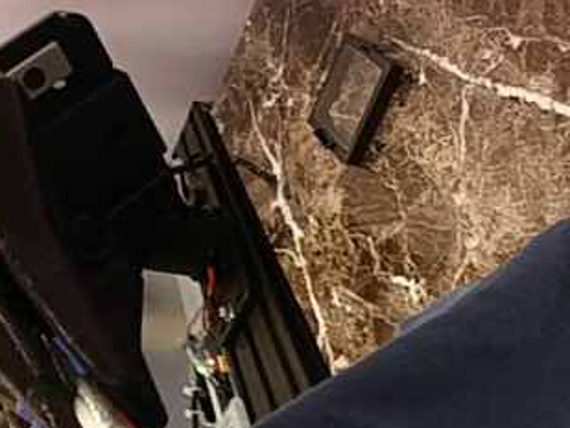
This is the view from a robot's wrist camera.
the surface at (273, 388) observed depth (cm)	43.4
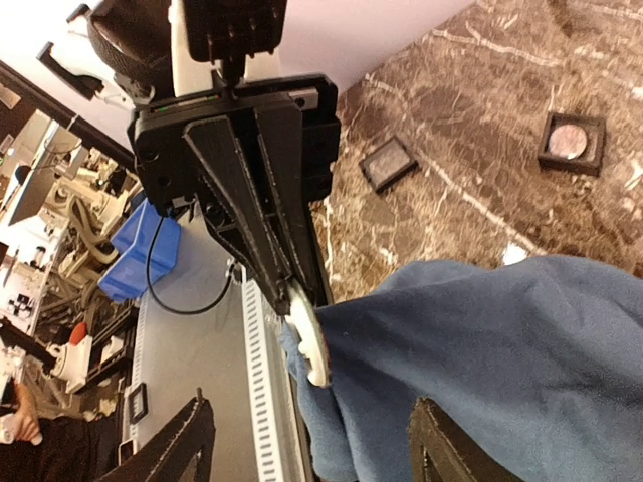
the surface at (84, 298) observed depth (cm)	246.0
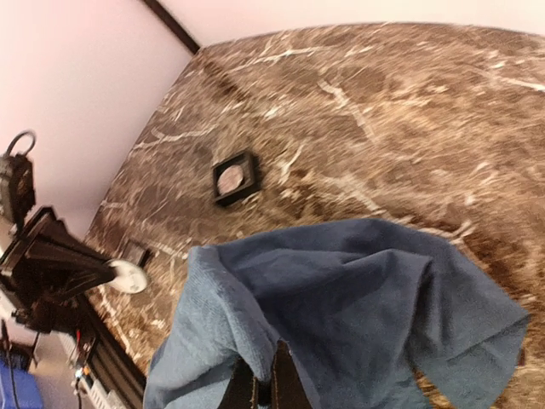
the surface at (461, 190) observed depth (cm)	26.2
